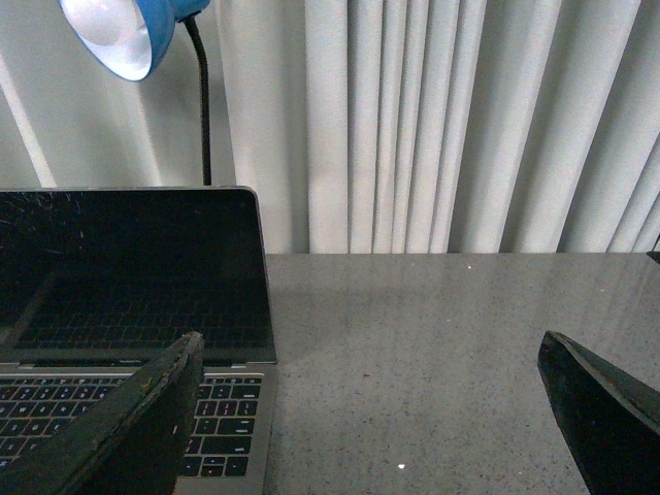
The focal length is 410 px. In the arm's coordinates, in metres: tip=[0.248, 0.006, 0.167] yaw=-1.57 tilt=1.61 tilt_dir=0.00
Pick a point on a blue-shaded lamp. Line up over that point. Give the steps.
Blue-shaded lamp: pixel (130, 32)
Going straight down, the gripper lands: below the picture
Offset right in the picture ≈ -0.184 m
Offset up in the picture ≈ 0.330 m
Picture right, in the arm's axes = (cos(yaw), sin(yaw)) = (cos(-1.57), sin(-1.57)) = (0.001, -1.000)
Picture up, in the arm's axes = (-sin(yaw), cos(yaw)) = (1.000, 0.001)
Move = offset right * picture right + offset up * picture up = -0.184 * (0.001, -1.000) + 0.330 * (1.000, 0.001) = (0.330, 0.184) m
New position = tip + move = (0.248, 0.006) + (0.330, 0.184) = (0.578, 0.190) m
Length of the move = sqrt(0.330^2 + 0.184^2) = 0.378 m
Lined up already (within 0.02 m)? 0.378 >= 0.02, so no
